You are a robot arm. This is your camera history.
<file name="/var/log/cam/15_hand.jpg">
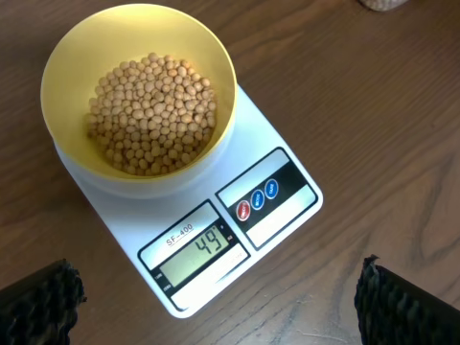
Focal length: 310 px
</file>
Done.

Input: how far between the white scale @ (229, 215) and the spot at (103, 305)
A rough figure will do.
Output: 119 millimeters
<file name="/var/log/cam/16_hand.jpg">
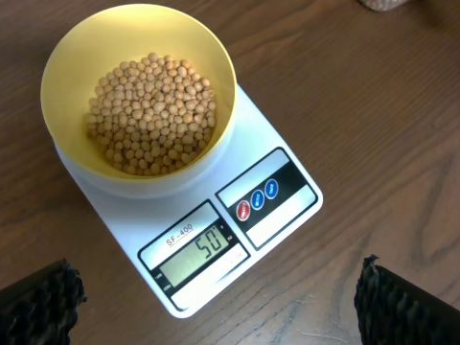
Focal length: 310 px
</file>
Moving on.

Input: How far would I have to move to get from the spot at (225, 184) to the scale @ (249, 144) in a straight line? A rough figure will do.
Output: 38 millimeters
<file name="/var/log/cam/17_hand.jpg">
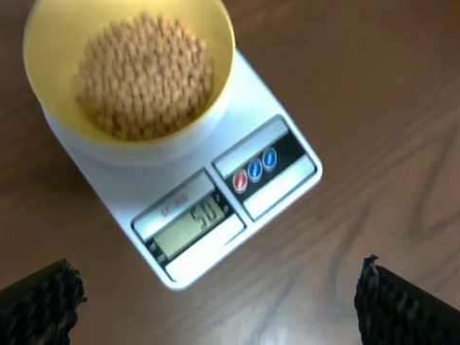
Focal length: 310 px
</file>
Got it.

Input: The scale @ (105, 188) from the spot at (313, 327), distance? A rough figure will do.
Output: 192 millimeters
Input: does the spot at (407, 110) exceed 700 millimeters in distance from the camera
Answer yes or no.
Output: no
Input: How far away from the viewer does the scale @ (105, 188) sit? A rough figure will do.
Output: 220 millimeters
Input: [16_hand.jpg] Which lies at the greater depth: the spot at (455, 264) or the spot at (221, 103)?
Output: the spot at (455, 264)
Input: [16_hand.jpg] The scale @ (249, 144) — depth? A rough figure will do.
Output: 253 millimeters
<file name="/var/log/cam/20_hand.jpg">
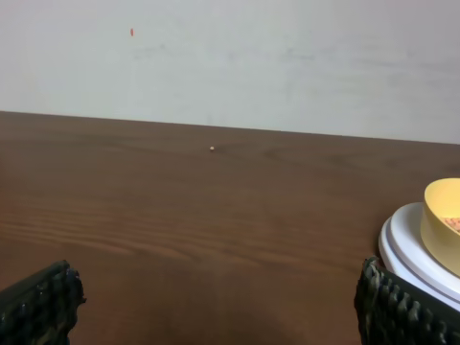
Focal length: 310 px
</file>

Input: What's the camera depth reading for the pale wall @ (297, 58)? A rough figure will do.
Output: 540 millimeters
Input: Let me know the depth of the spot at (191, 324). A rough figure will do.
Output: 256 millimeters
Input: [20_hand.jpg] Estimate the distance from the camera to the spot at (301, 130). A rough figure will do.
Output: 610 millimeters
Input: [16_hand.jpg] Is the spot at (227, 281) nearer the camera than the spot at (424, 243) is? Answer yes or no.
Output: yes
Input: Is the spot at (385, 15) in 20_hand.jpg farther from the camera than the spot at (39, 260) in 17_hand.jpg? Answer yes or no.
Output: yes
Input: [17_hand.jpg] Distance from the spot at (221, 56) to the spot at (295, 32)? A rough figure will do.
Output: 118 millimeters
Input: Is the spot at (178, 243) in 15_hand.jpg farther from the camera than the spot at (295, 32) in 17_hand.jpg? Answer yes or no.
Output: no
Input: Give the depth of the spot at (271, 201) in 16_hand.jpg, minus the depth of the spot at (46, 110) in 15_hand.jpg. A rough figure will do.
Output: 70 millimeters
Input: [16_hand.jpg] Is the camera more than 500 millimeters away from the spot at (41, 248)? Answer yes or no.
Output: no
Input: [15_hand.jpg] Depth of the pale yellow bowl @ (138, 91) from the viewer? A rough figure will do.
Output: 226 millimeters
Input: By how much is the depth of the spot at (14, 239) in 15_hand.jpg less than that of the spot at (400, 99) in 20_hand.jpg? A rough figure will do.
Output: 329 millimeters
